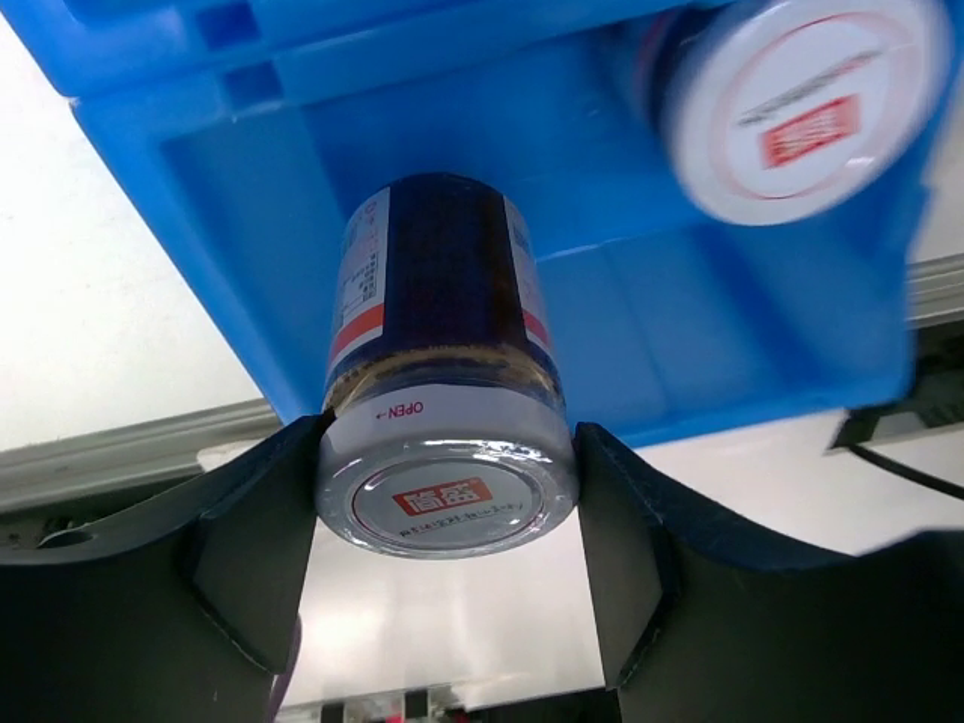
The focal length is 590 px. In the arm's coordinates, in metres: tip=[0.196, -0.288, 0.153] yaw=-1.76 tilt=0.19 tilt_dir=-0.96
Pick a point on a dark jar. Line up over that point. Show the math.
Dark jar: pixel (445, 302)
Where the gripper would land: (449, 433)
Offset right in the picture ~ 0.001 m
Offset up in the picture ~ 0.032 m
Picture right, in the arm's axes = (cos(yaw), sin(yaw)) = (cos(-1.76), sin(-1.76)) = (-0.188, -0.982)
Picture up, in the arm's axes = (-sin(yaw), cos(yaw)) = (0.982, -0.188)
Move = offset right * picture right + offset up * picture up = 0.001 * (-0.188, -0.982) + 0.032 * (0.982, -0.188) = (0.031, -0.007) m
New position = tip + move = (0.196, -0.288) + (0.031, -0.007) = (0.227, -0.295) m
Distance to move = sqrt(0.031**2 + (-0.007)**2) = 0.032 m
Lined up before the move (within 0.02 m)? 0.032 >= 0.02, so no
